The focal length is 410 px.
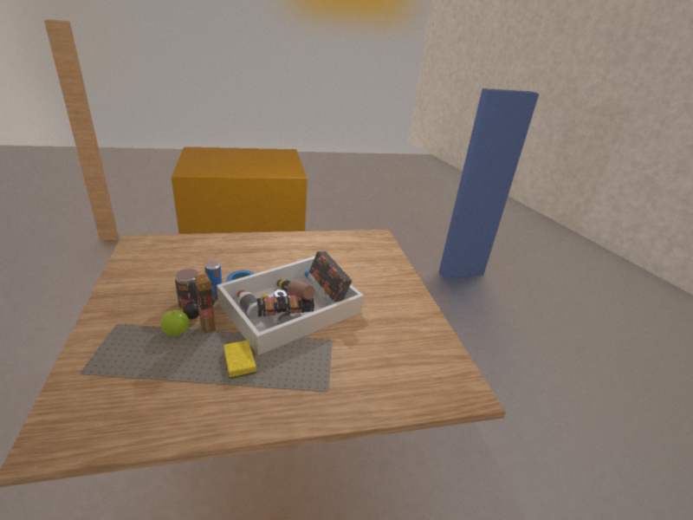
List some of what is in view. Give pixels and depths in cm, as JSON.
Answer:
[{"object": "cup", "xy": [301, 289], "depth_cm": 133.7}, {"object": "box", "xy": [283, 305], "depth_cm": 132.1}, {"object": "ball", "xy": [191, 310], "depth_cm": 132.0}, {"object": "jar", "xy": [186, 286], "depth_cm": 133.1}]

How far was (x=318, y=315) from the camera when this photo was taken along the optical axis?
1318 millimetres

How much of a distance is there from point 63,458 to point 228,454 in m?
0.35

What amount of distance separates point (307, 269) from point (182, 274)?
450 millimetres

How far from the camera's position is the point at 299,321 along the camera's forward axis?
1.28 meters

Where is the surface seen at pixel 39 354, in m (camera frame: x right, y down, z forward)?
(-1.629, 0.503, 2.188)

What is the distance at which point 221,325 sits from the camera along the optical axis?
4.391ft

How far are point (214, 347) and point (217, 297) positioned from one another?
243mm

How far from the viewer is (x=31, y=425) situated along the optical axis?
982 mm

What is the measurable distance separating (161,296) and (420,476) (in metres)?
1.31

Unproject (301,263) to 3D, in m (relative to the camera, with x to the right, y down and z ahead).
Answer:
(-0.170, 0.012, 1.568)

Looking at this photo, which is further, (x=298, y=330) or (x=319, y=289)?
(x=319, y=289)

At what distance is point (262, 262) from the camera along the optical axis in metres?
1.69

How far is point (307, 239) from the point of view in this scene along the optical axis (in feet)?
6.18

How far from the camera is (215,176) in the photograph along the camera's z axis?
87.99 inches

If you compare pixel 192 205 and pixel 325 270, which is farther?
pixel 192 205

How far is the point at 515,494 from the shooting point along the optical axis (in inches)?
69.11

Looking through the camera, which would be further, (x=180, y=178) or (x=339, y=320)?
(x=180, y=178)
